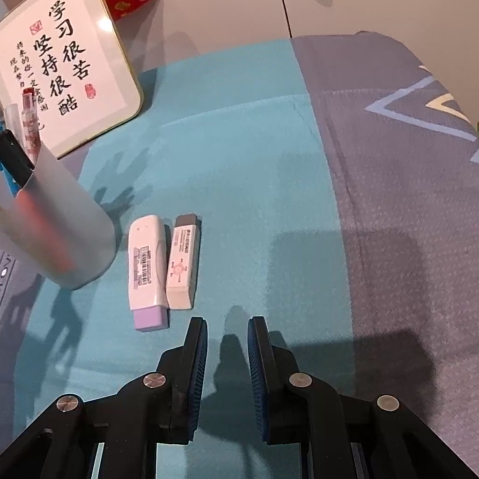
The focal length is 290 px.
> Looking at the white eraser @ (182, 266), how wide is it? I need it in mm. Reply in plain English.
For the white eraser @ (182, 266), the width is 19 mm.
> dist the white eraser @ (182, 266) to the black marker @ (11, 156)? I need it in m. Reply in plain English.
A string stretched from the white eraser @ (182, 266) to the black marker @ (11, 156) would measure 0.122 m.
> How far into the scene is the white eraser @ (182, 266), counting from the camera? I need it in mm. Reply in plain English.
The range from the camera to the white eraser @ (182, 266) is 177 mm.
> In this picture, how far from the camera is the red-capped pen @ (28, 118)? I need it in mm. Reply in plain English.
Along the camera's viewing axis, the red-capped pen @ (28, 118) is 133 mm out.
